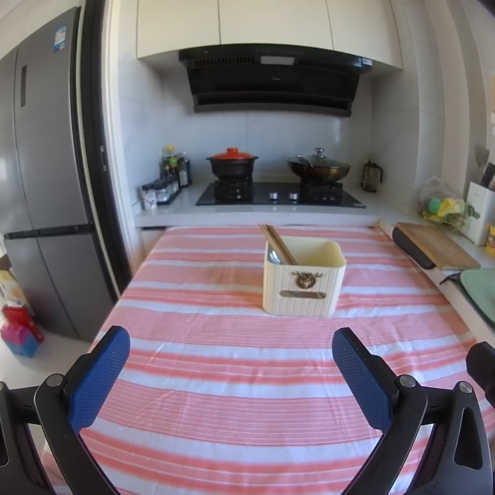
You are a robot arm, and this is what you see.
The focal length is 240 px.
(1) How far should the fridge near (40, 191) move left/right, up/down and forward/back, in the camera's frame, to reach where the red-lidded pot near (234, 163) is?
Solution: Right 90.2 centimetres; up 11.9 centimetres; forward 19.6 centimetres.
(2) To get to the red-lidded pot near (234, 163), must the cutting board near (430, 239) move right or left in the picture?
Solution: Left.
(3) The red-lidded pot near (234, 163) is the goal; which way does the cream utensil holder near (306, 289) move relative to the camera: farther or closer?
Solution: Farther.
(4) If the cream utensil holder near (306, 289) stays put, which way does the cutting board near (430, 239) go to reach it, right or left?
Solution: Left.
